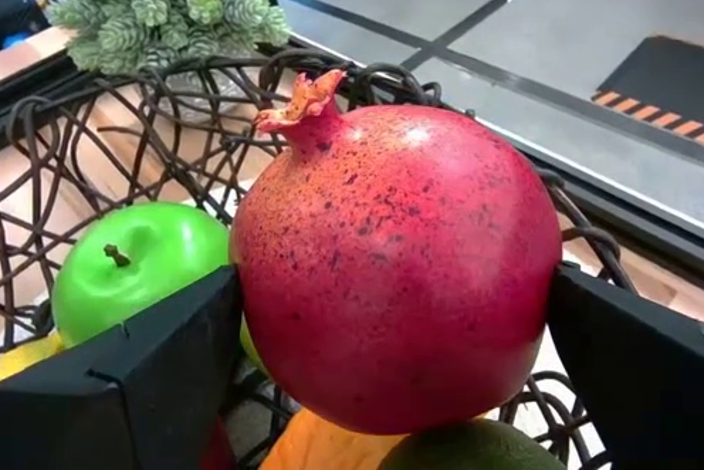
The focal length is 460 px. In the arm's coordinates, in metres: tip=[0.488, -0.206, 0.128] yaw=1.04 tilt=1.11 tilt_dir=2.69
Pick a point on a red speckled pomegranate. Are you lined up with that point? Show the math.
Red speckled pomegranate: at (393, 229)
Where the gripper would land if it went straight down: (406, 290)
Error right in the picture ~ 0.000 m
Error up in the picture ~ -0.006 m (measured parallel to the ground, though from here the point appears above the landing spot)
Picture right, in the arm's axes = (cos(yaw), sin(yaw)) = (cos(1.04), sin(1.04)) = (0.506, 0.862)
Picture up, in the arm's axes = (-sin(yaw), cos(yaw)) = (-0.862, 0.506)
Move = error right * picture right + error up * picture up = 0.000 * (0.506, 0.862) + (-0.006) * (-0.862, 0.506) = (0.005, -0.003) m
Target = tip + move = (0.488, -0.206) + (0.005, -0.003) = (0.493, -0.209) m
Distance to move = sqrt(0.005**2 + (-0.003)**2) = 0.006 m
Lined up (within 0.02 m)? 0.006 < 0.02, so yes
